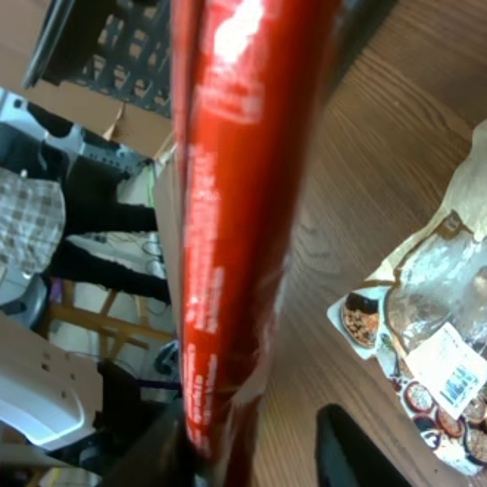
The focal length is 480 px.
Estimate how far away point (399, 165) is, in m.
0.414
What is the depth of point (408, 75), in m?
0.441
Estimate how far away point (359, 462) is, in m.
0.069
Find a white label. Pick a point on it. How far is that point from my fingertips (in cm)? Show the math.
Where the fingertips would meet: pixel (259, 426), depth: about 9.5 cm
White label: pixel (452, 371), depth: about 28.4 cm
Forward = object depth - fingertip depth = 28.4 - 9.5 = 18.9 cm
Right of the fingertips: about 11.5 cm
Down from the fingertips: about 3.7 cm
Total distance = sqrt(forward^2 + right^2 + down^2) = sqrt(18.9^2 + 11.5^2 + 3.7^2) = 22.4 cm
